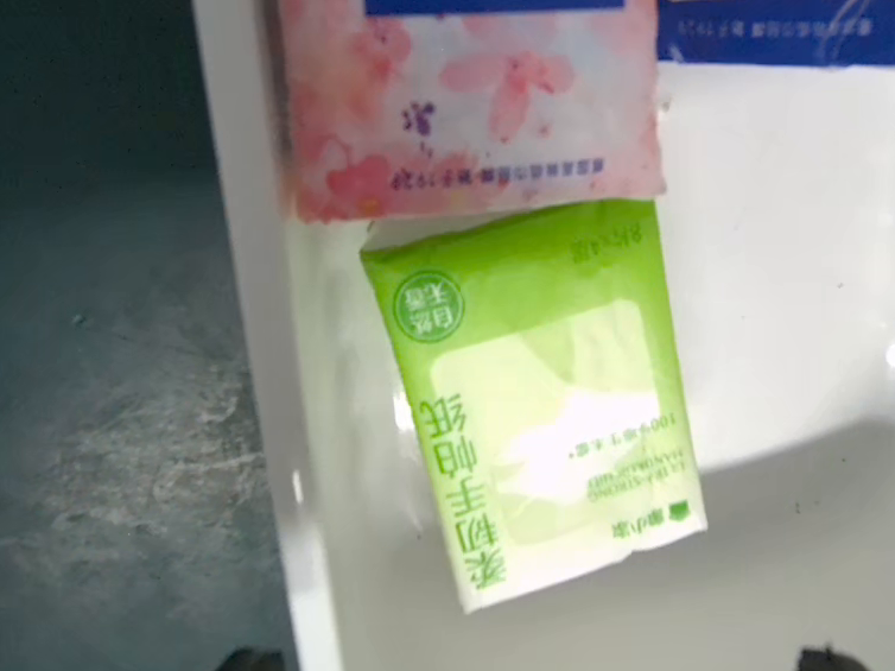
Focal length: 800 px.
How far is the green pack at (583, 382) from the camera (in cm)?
14.1
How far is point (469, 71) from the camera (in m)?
0.096
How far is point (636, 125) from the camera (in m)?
0.104
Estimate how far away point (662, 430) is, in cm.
14.9
